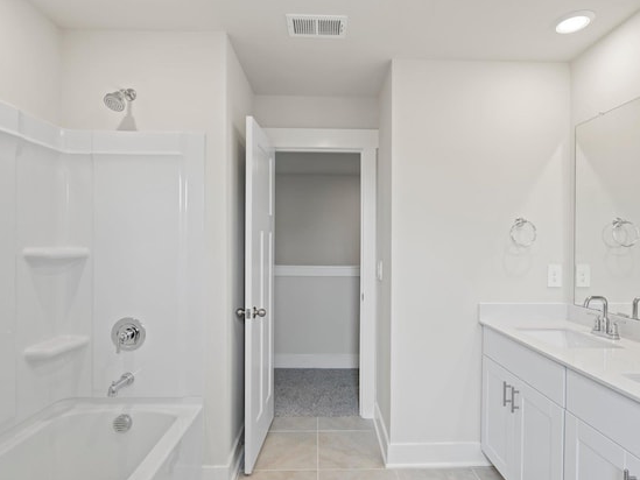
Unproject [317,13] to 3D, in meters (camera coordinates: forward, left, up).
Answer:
(2.13, 0.01, 1.12)

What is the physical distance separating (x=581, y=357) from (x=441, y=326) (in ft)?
2.87

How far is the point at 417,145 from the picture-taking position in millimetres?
2555

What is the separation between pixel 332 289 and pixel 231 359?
2319mm

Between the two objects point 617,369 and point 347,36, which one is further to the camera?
point 347,36

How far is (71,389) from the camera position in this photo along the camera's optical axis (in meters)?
2.30

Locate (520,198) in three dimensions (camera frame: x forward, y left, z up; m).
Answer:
(2.57, -1.21, 0.25)

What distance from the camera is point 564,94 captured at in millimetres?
2575

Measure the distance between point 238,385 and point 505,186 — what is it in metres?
2.01

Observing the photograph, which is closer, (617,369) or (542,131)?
(617,369)

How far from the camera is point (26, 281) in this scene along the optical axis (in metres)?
2.04

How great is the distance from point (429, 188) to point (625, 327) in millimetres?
1229

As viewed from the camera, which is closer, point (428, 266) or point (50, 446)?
point (50, 446)

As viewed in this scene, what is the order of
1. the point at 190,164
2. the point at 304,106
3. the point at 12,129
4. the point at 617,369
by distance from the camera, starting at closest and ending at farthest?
the point at 617,369, the point at 12,129, the point at 190,164, the point at 304,106

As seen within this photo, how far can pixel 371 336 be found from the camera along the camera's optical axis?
3.29 m

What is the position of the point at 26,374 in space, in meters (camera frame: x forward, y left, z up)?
(2.02, 1.34, -0.62)

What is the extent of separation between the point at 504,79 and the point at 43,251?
2.67m

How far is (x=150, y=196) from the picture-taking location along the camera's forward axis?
7.65 ft

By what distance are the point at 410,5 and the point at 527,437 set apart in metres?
2.12

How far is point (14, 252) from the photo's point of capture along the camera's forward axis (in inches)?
77.4

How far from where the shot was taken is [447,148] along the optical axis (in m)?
2.56

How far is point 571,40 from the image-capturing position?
2.31 meters

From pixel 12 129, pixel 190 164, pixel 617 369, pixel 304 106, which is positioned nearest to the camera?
pixel 617 369
